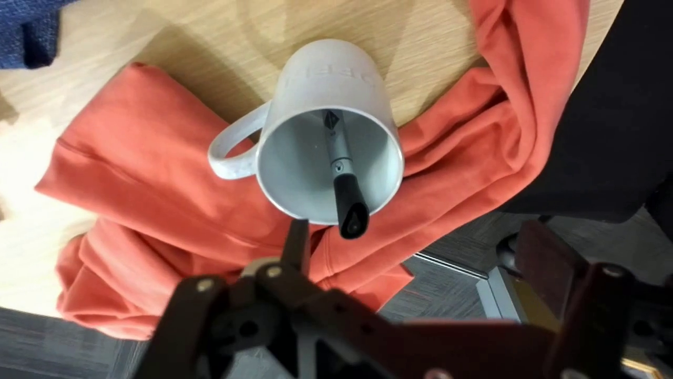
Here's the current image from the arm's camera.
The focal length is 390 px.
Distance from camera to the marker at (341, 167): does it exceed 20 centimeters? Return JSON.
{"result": true}
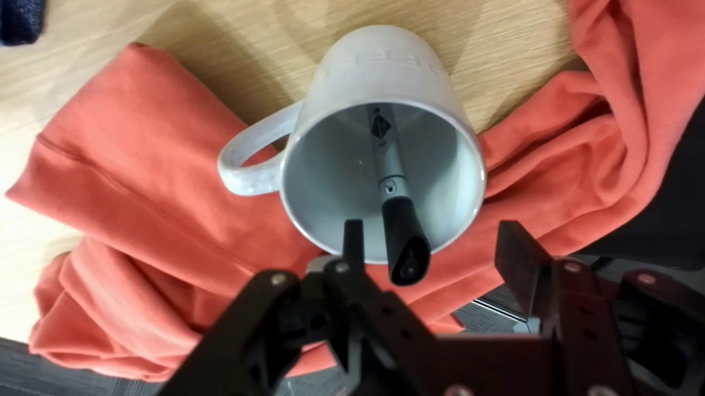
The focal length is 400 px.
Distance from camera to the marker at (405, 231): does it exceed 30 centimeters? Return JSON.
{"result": false}
